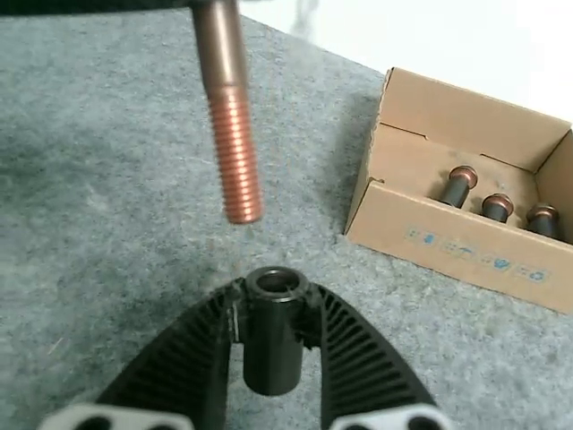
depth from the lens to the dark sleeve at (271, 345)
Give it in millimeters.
115 mm
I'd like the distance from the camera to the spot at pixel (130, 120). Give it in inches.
11.3 in
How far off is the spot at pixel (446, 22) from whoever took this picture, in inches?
15.6 in
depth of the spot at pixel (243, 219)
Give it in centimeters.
8.6 cm
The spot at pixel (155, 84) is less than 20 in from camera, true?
yes
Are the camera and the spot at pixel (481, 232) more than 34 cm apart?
no
